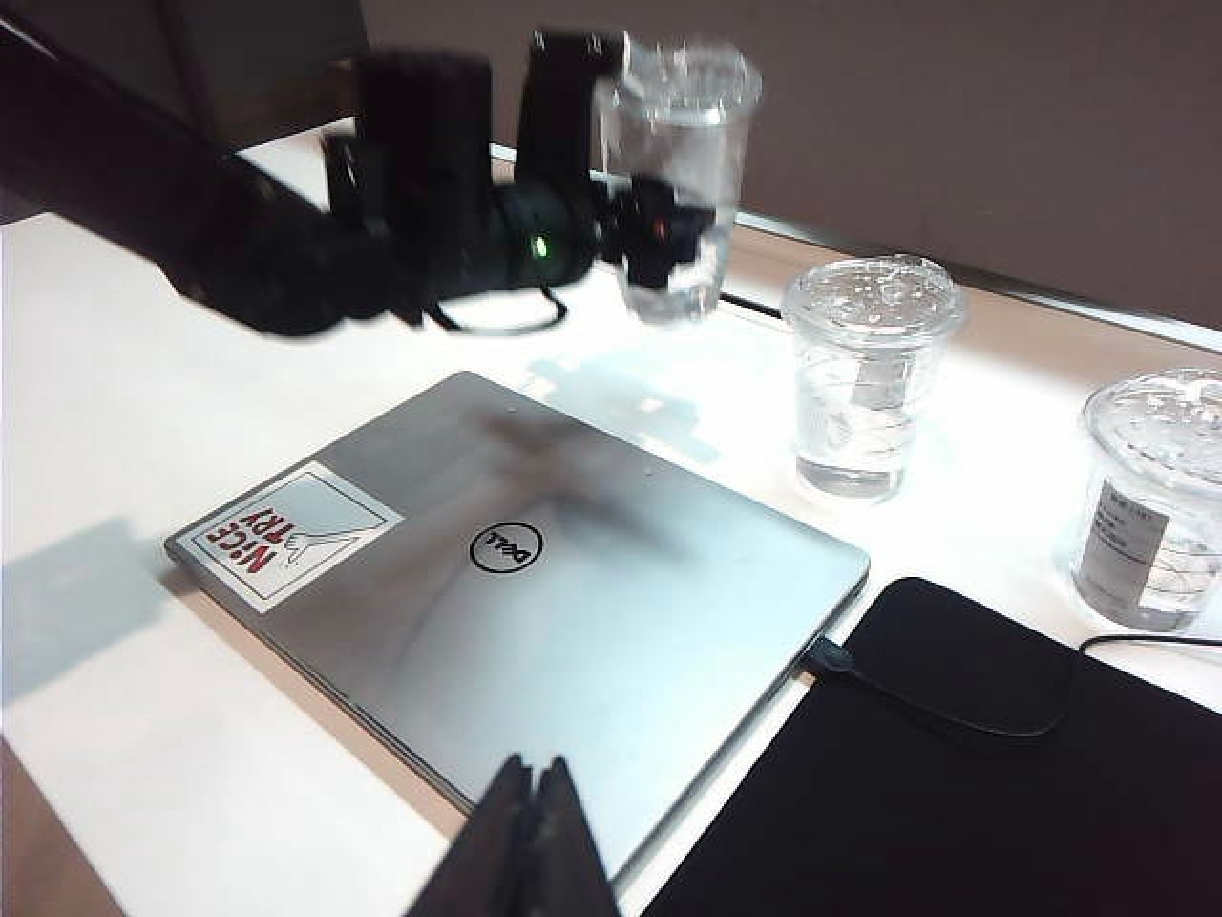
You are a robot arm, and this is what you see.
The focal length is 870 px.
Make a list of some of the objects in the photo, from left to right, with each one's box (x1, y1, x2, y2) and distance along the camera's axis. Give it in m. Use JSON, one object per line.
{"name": "silver laptop", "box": [166, 373, 869, 875], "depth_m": 0.460}
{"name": "black mouse pad", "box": [645, 579, 1222, 917], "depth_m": 0.361}
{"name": "black usb cable", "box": [802, 634, 1222, 739], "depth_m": 0.416}

